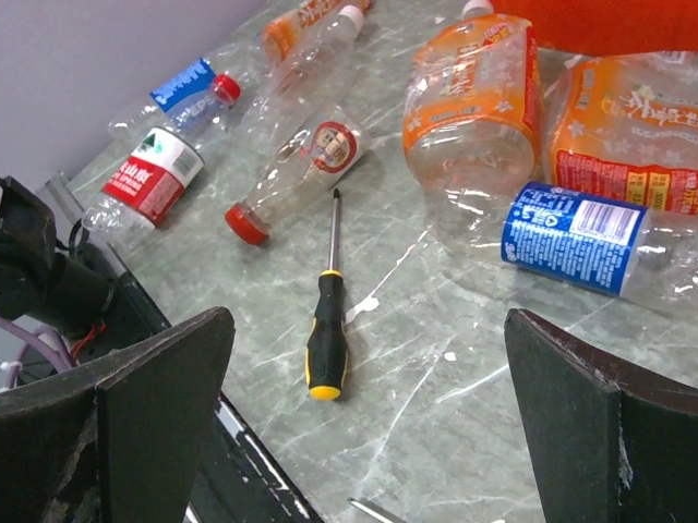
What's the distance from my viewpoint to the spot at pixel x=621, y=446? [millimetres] Depth: 74 mm.
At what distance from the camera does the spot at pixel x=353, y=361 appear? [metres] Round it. Approximately 0.35 m.
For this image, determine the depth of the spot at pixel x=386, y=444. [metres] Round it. The camera is 0.31 m from the spot at pixel x=386, y=444.
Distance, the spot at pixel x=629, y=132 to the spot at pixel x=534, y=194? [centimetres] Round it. Around 7 cm.
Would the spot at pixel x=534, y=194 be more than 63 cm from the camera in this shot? no
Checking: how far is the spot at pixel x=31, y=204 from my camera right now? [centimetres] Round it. Maybe 41 cm.
